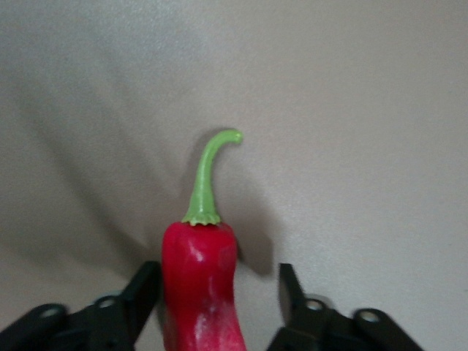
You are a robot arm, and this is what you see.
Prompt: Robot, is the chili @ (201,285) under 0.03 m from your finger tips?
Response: No

